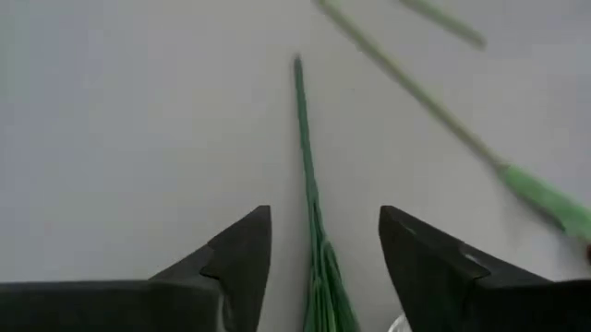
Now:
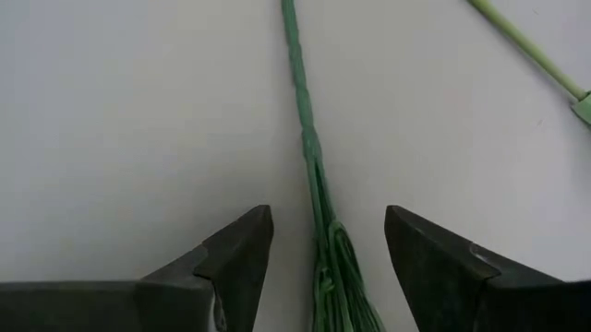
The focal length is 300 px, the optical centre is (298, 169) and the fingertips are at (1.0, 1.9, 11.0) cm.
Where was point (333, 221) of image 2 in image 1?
[324, 240]
